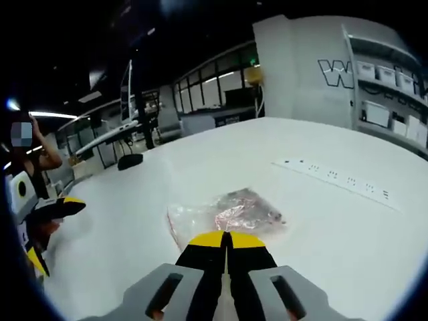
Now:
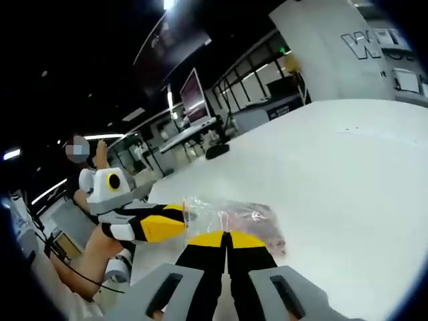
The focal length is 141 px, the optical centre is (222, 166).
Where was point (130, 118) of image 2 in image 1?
[86, 100]
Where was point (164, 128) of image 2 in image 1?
[112, 118]
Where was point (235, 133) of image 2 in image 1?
[179, 135]
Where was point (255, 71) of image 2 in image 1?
[218, 77]
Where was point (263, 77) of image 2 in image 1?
[223, 84]
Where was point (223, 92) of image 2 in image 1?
[181, 91]
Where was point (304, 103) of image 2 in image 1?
[257, 116]
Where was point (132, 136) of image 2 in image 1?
[84, 119]
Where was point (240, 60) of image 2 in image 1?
[207, 63]
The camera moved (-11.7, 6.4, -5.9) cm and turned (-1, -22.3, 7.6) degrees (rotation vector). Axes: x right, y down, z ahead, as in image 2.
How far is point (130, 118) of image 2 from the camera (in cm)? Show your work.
In image 1: (86, 100)
Lens distortion: too large to triangulate
Depth ≈ 436.1 cm
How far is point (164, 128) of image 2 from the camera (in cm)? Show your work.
In image 1: (112, 118)
Lens distortion: too large to triangulate
Depth ≈ 505.4 cm
